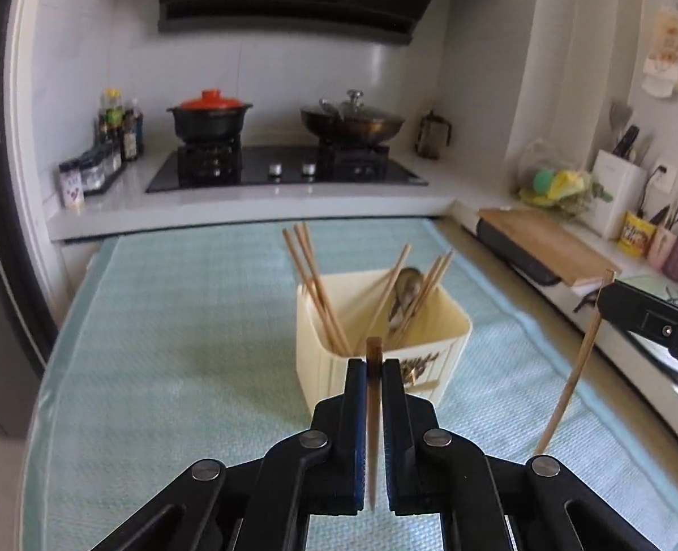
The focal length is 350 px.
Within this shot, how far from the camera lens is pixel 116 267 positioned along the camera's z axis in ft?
1.87

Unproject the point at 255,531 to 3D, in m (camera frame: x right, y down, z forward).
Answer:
(-0.017, 0.047, 0.050)

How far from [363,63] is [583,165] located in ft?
2.78

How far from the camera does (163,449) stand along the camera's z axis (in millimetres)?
307

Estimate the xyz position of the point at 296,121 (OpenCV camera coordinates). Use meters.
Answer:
(-0.165, -0.564, 1.196)

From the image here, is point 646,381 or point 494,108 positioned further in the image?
point 494,108

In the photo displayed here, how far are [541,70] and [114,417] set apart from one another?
1.27 metres

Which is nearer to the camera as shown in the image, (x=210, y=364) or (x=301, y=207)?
(x=210, y=364)

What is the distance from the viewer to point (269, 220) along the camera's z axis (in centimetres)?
76.1

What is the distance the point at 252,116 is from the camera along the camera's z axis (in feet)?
3.74

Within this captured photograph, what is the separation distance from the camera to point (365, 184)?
0.89 m

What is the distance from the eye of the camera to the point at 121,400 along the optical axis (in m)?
0.34

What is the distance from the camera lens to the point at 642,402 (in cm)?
38.2

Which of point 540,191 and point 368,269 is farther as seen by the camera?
point 540,191

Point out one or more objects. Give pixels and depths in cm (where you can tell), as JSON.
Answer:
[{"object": "wooden chopstick", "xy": [373, 432]}, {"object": "knife block", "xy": [619, 191], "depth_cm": 73.4}, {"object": "gas hob", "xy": [288, 168], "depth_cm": 93.3}, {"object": "wok", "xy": [352, 123], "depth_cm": 87.1}, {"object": "wooden cutting board", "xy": [549, 244], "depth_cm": 64.6}, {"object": "light-blue mat", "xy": [175, 358], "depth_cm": 41.6}]

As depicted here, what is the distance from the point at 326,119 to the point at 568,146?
29.52 inches

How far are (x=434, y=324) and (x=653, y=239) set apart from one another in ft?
2.80

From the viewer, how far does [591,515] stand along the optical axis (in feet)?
0.14
